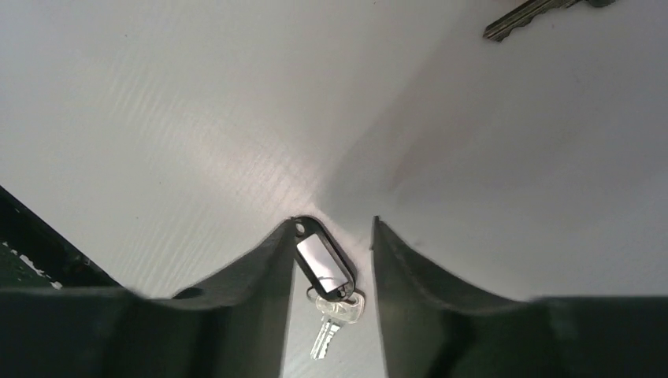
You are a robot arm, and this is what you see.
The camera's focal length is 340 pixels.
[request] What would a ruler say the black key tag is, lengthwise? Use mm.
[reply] close to 50 mm
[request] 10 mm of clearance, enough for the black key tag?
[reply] nope
